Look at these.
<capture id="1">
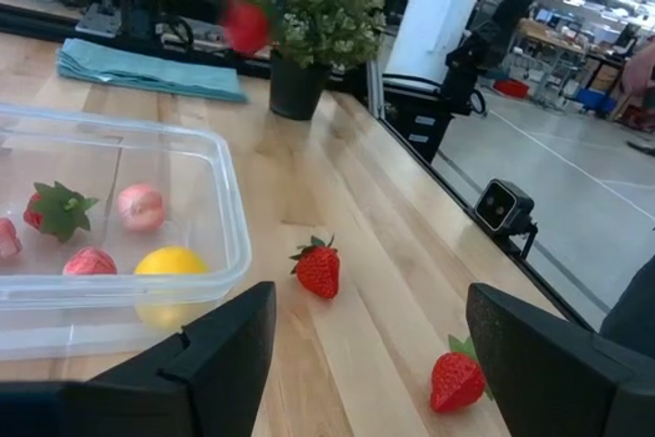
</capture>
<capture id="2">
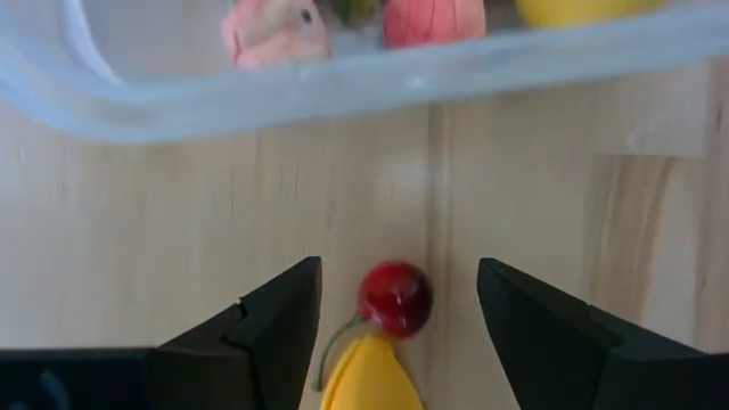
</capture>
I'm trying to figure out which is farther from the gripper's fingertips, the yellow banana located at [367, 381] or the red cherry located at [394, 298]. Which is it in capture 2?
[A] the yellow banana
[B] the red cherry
A

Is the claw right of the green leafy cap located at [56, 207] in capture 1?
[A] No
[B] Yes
B

